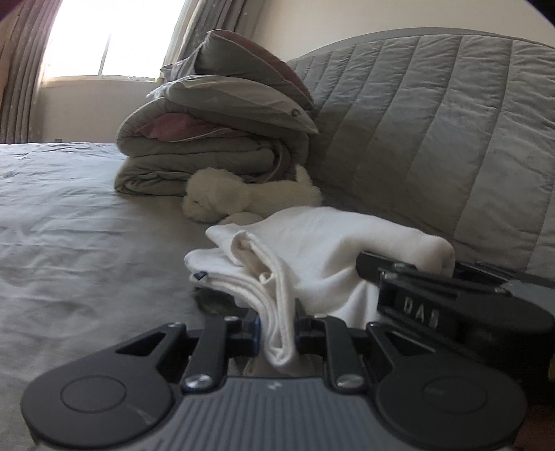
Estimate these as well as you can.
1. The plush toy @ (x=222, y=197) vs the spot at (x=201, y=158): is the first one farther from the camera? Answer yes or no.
No.
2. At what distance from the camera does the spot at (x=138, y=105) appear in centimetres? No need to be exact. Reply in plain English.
I'd say 184 cm.
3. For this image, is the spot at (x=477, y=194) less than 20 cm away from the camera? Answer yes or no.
No.
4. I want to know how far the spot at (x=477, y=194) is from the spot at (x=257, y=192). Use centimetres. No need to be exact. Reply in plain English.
Roughly 39 cm in a straight line.
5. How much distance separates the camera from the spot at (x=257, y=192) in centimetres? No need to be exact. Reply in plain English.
Estimated at 49 cm.
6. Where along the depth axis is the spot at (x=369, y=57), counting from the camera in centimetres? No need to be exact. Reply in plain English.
The camera is 59 cm from the spot at (x=369, y=57).
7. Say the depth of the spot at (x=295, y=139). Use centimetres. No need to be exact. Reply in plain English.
70 cm from the camera.
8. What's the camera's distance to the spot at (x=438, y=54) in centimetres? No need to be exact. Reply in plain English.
Looks like 39 cm.
